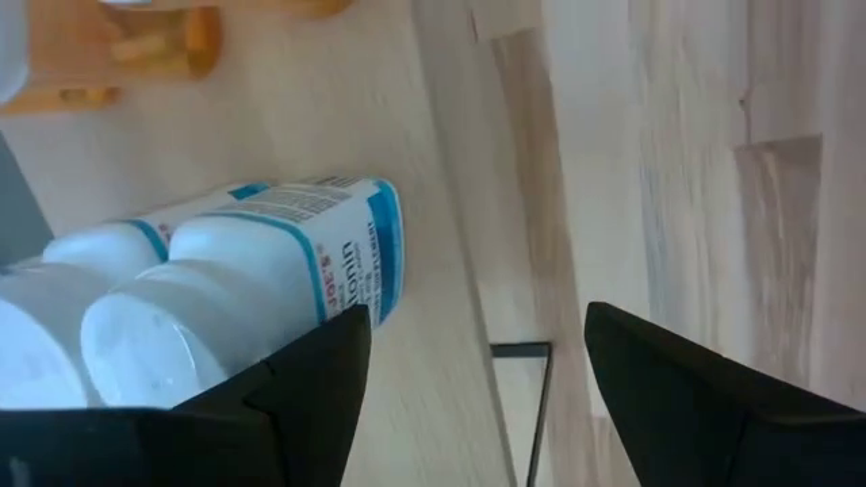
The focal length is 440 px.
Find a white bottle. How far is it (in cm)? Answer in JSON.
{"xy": [290, 256], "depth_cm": 10.0}
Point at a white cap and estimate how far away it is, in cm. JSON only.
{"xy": [49, 292], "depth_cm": 9.2}
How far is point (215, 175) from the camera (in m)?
0.166
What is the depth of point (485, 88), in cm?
26.7
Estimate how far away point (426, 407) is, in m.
0.172
